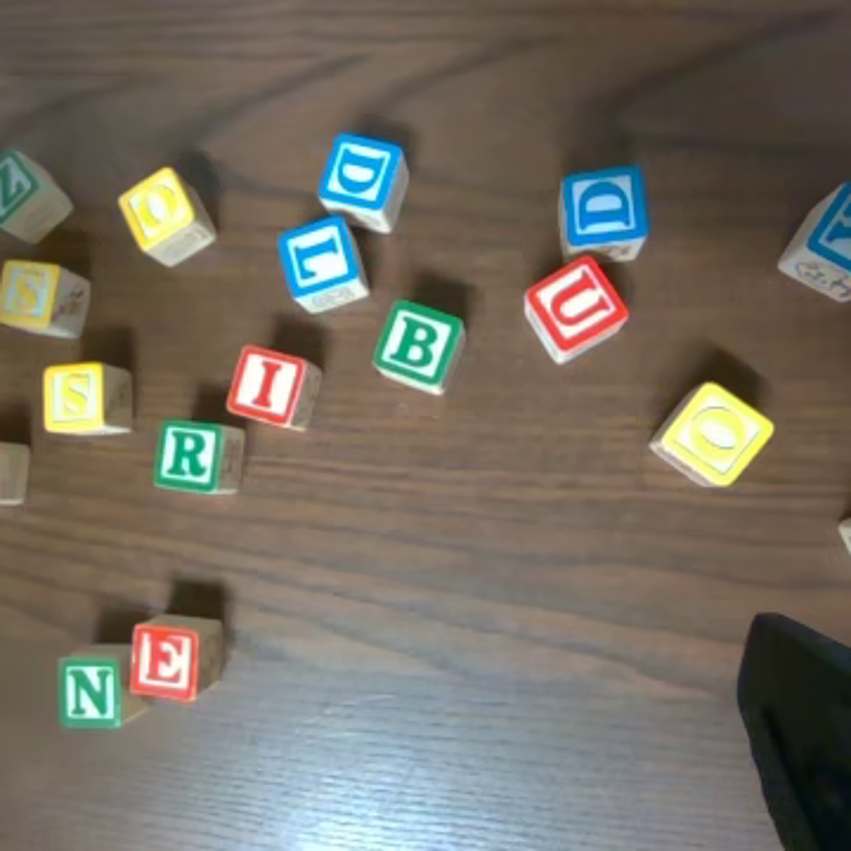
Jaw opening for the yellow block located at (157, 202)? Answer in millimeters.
About 30 millimeters.
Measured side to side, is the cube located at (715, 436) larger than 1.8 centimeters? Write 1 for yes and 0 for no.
1
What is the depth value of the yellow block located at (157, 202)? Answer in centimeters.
About 35 centimeters.
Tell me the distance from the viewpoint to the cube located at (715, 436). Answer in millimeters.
About 288 millimeters.
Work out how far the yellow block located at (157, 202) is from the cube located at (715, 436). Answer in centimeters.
About 26 centimeters.
